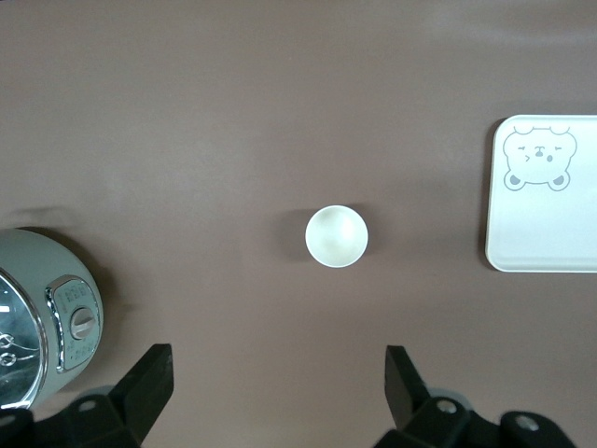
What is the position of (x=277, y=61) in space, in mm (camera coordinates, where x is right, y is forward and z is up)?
(-33, 501, 232)

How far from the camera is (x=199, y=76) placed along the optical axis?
0.51 m

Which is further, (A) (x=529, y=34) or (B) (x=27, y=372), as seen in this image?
(A) (x=529, y=34)

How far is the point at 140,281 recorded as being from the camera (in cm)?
54.6

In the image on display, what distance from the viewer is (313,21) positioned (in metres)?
0.49

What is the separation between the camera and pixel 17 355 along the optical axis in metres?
0.44

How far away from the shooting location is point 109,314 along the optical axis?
55.4cm

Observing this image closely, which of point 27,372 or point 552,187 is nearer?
point 27,372

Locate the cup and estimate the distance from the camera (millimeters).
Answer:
(336, 237), 486 millimeters

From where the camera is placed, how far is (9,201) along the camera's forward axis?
534 mm

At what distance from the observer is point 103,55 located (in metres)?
0.51

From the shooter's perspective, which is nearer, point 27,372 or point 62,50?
point 27,372

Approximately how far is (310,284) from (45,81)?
0.48m

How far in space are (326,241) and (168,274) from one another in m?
0.25

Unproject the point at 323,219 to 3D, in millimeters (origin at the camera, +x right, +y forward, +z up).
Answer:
(28, 462, 11)

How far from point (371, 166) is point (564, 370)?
432mm

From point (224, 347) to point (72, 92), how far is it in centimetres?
43.4

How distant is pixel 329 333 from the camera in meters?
0.55
